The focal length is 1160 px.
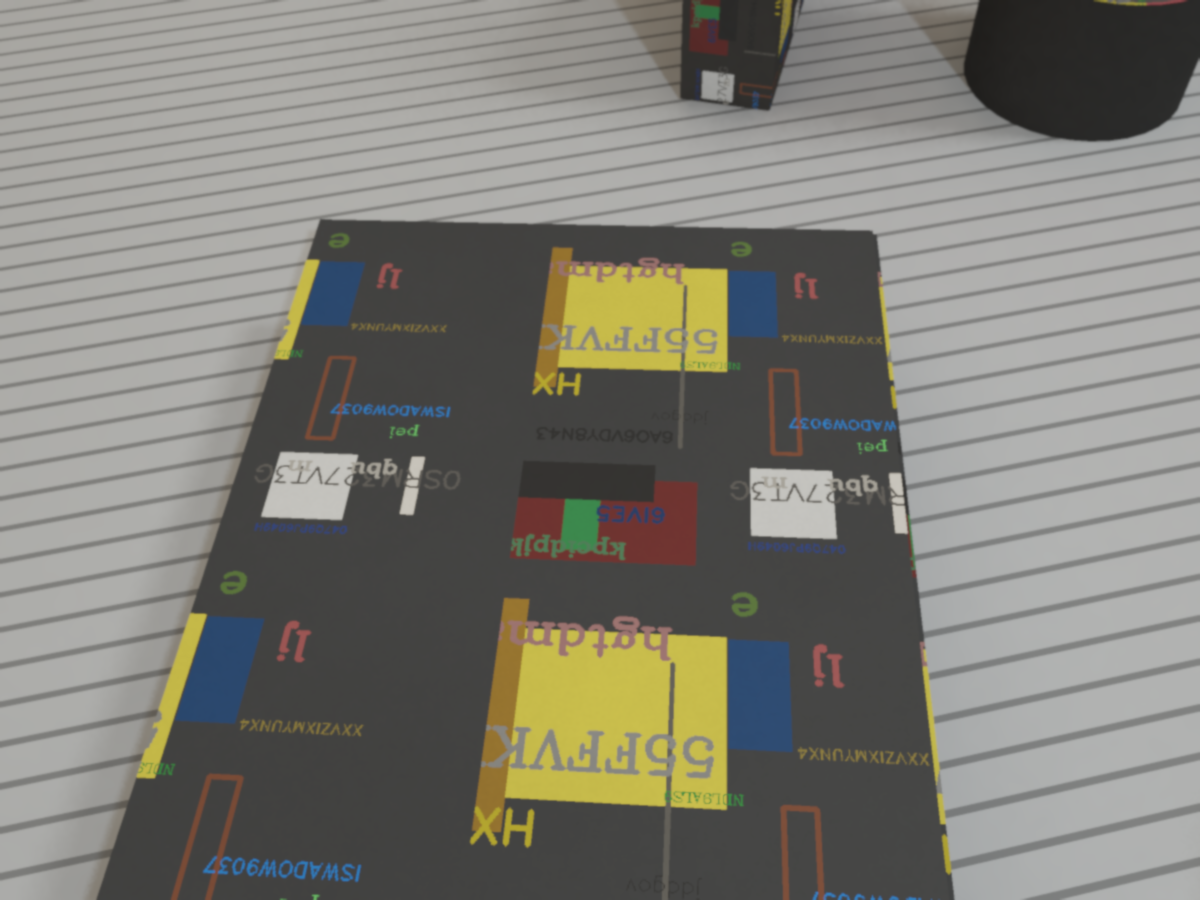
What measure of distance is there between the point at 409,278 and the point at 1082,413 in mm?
148

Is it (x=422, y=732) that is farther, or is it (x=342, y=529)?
(x=342, y=529)

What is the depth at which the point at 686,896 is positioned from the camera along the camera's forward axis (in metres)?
0.162

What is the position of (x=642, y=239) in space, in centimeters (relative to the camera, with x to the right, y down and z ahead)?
(0.9, -4.5, 24.7)

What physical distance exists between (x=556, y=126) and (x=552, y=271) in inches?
3.82

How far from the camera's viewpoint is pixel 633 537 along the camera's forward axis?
0.655 ft

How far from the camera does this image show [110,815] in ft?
0.670

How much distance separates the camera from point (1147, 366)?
0.261 m

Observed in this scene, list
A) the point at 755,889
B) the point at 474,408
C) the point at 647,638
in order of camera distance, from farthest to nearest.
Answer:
the point at 474,408 → the point at 647,638 → the point at 755,889

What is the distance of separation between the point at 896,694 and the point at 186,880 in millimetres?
109

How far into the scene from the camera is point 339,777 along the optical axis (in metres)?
0.175

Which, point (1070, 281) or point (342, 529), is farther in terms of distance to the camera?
point (1070, 281)

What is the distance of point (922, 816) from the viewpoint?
0.551 ft

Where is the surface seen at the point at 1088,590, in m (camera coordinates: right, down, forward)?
(0.095, 0.027, 0.226)

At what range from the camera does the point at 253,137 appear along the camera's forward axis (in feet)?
1.064

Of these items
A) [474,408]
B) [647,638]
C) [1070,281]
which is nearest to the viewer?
[647,638]

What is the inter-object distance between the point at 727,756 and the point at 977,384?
0.123 meters

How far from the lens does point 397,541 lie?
201 mm

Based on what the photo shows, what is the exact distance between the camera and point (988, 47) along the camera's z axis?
313mm

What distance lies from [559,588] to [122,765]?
0.088 meters

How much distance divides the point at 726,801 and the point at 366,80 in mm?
249

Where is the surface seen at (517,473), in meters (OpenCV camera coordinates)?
(-0.015, 0.004, 0.209)

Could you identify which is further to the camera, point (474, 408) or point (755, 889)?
point (474, 408)
